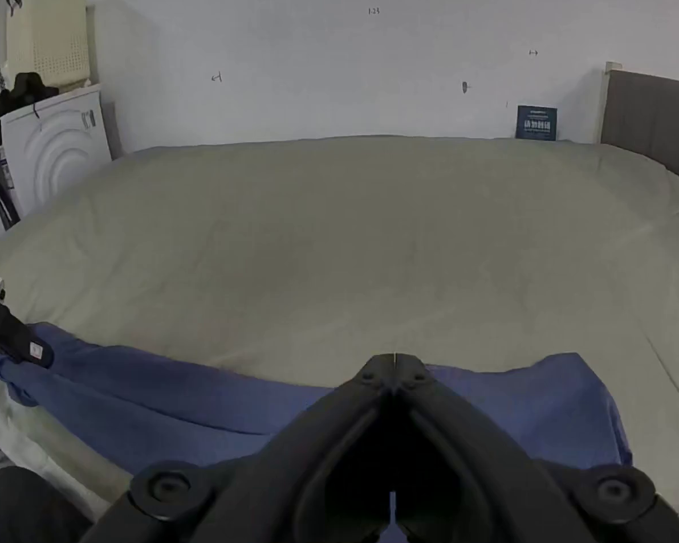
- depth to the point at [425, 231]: 501 millimeters.
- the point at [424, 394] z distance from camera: 85 millimeters.
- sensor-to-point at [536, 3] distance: 734 millimeters.
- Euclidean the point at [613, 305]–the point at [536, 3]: 1161 millimeters.
